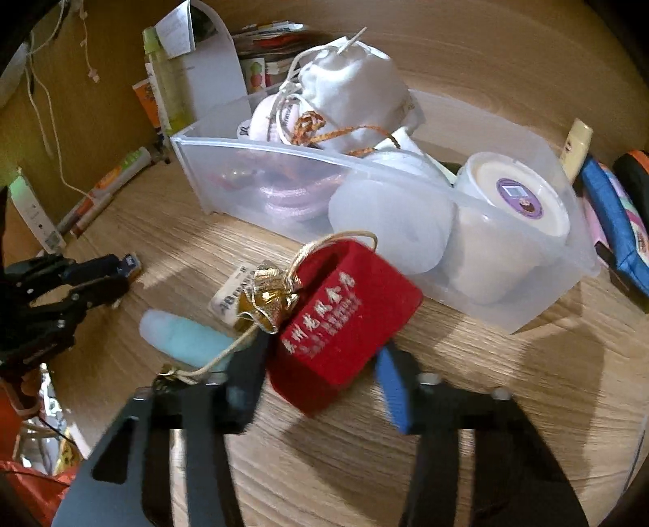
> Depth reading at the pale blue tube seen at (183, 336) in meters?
Roughly 0.119 m.
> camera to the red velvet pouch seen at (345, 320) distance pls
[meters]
Around 0.095 m.
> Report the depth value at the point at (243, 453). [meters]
Depth: 0.093 m.
